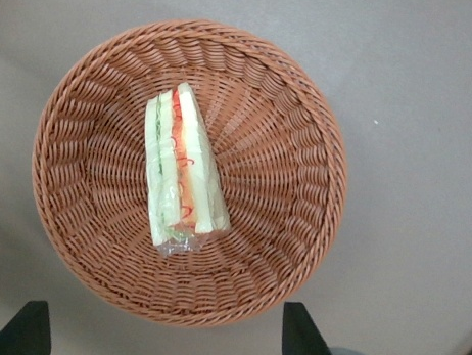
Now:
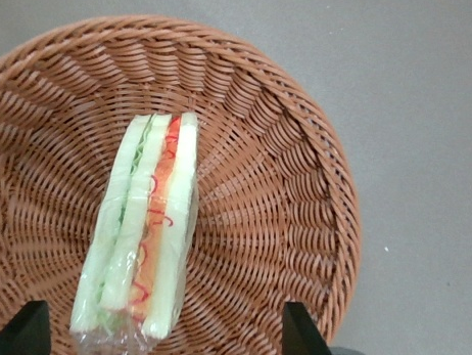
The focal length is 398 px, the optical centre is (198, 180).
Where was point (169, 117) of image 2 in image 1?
[170, 92]
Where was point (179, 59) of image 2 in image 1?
[160, 49]
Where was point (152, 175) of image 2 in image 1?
[171, 136]
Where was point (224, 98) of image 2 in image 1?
[204, 61]
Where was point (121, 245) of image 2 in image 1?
[165, 186]
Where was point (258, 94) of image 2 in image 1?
[224, 50]
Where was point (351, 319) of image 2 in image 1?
[369, 186]
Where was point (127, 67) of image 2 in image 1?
[129, 69]
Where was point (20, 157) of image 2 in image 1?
[87, 159]
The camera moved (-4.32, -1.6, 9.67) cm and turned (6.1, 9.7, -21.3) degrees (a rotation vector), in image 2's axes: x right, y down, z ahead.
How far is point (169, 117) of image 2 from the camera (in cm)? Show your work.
Same point in image 1: (170, 92)
Lens distortion: small
Corrected for the turn = (170, 92) rotated by (-6.1, -9.7, 21.3) degrees = (130, 117)
Parallax in x = 130 - 169 = -39 px
Pixels from centre = 130 - 198 = -68 px
Depth = (focal length · move right - pixels from centre · move ahead) / parallax = (398 · (-4.32) - (-68) · 9.67) / (-39) = (-1719.36 - (-657.56)) / (-39) = -1061.8 / (-39) = 27.2 cm
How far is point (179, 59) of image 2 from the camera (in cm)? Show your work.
Same point in image 1: (160, 49)
Lens distortion: small
Corrected for the turn = (160, 49) rotated by (-6.1, -9.7, 21.3) degrees = (137, 75)
Parallax in x = 137 - 179 = -42 px
Pixels from centre = 137 - 198 = -61 px
Depth = (focal length · move right - pixels from centre · move ahead) / parallax = (398 · (-4.32) - (-61) · 9.67) / (-42) = (-1719.36 - (-589.87)) / (-42) = -1129.49 / (-42) = 26.9 cm
